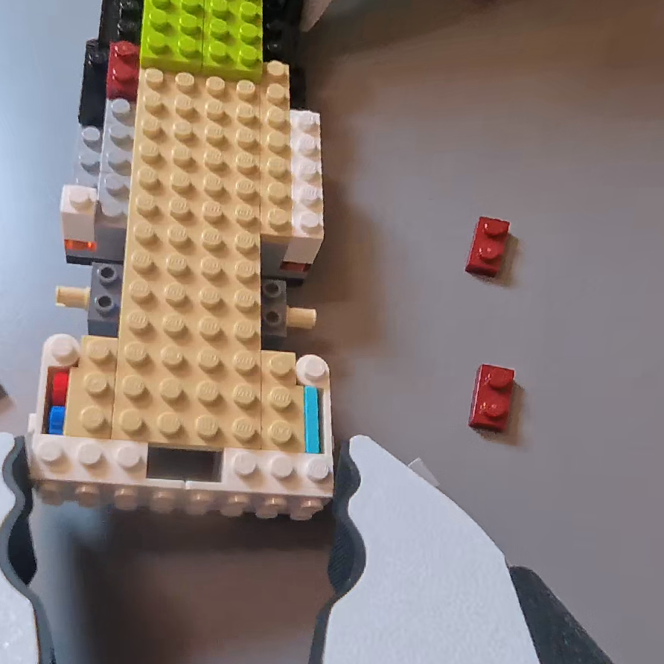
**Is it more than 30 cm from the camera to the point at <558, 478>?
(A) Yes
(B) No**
B

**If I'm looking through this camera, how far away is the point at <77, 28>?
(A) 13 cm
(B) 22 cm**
B

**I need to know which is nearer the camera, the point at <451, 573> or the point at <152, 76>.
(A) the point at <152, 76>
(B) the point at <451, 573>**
B

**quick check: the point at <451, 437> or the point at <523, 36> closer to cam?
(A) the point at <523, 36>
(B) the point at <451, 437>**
B

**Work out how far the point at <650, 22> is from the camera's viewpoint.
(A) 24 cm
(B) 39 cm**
A

